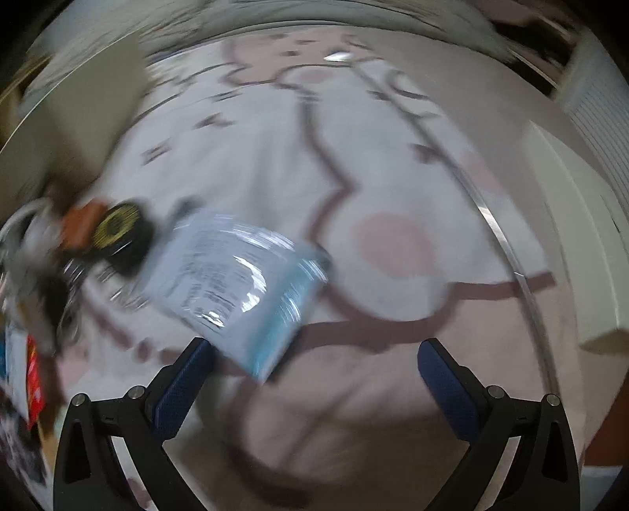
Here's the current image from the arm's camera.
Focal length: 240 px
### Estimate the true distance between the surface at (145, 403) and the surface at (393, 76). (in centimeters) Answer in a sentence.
A straight line from the surface at (145, 403) to the surface at (393, 76) would be 34.8 cm long.

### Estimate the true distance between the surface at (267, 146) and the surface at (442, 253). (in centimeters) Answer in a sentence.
A straight line from the surface at (267, 146) to the surface at (442, 253) would be 13.8 cm long.

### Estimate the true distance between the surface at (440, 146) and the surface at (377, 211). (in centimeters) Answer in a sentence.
A straight line from the surface at (440, 146) to the surface at (377, 211) would be 9.5 cm long.

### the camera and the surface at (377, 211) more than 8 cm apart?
yes

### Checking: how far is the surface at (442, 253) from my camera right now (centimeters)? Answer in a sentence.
From where the picture was taken, the surface at (442, 253) is about 12.5 cm away.

